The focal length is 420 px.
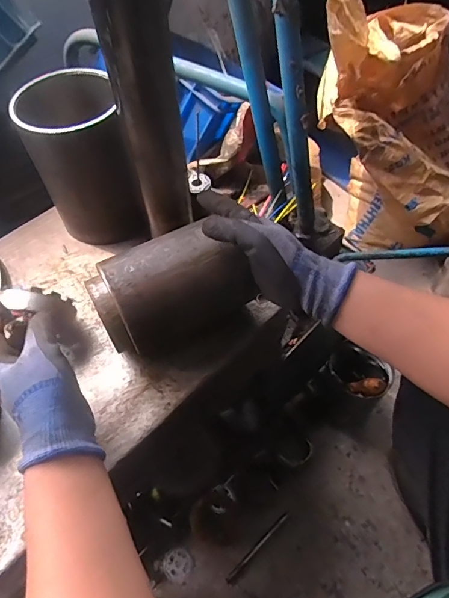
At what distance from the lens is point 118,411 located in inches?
18.32

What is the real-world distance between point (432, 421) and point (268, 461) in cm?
40.3

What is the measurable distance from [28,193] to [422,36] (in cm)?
80.1

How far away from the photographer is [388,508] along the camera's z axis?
79.5cm

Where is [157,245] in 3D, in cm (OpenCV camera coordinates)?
(-7.2, -5.8, 45.1)

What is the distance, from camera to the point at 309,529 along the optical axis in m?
0.777

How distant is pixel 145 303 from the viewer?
42.4 centimetres

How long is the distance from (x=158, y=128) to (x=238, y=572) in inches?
28.79

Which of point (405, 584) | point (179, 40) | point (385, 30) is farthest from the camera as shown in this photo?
point (179, 40)

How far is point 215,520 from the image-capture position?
783 millimetres

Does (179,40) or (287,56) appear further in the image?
(179,40)

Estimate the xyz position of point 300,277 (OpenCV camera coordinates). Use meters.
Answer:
(0.074, -0.021, 0.411)

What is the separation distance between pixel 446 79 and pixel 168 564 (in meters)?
1.111

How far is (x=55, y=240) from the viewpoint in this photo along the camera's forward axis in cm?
61.2

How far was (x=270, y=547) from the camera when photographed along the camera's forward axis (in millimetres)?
761

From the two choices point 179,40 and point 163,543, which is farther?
point 179,40

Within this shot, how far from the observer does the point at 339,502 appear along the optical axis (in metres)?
0.804

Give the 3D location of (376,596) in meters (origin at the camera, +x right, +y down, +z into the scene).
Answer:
(0.260, 0.510, 0.723)

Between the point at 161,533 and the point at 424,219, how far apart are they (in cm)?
84.6

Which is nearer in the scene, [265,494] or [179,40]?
[265,494]

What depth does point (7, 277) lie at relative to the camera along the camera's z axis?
57.7 cm

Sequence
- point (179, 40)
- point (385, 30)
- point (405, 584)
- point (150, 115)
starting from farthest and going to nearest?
point (179, 40) > point (385, 30) > point (405, 584) > point (150, 115)

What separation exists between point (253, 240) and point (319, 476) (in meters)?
0.598
